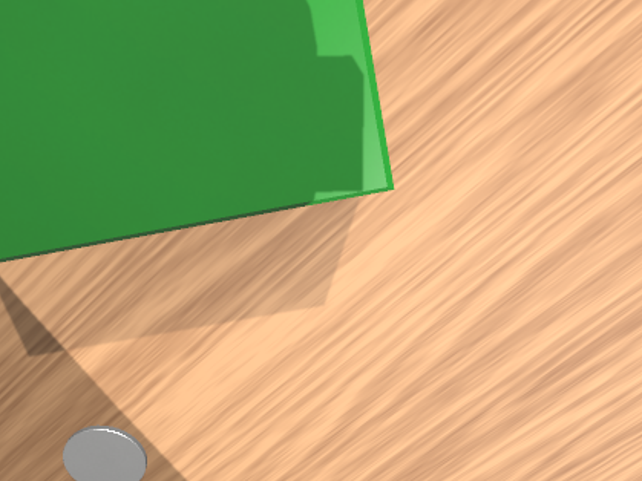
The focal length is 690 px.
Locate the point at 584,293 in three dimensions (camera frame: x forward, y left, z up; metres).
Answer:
(0.178, -0.069, -0.014)

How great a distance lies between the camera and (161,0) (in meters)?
0.113

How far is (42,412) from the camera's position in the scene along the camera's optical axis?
0.196m

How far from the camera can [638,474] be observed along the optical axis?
0.203 meters

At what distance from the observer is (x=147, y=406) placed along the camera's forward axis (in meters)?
0.195

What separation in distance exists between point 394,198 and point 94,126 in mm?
74

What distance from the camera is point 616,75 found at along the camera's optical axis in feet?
0.509

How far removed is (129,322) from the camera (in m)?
0.184

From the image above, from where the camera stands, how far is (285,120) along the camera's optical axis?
0.394ft

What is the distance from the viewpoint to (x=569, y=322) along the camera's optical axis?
18.1 cm

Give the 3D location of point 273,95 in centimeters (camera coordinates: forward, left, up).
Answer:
(11.9, 0.8, 2.5)

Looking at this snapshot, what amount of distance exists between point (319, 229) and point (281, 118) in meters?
0.055

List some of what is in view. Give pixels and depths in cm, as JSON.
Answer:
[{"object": "block", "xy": [135, 69], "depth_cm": 11.7}, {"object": "coin", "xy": [104, 458], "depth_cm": 20.0}]
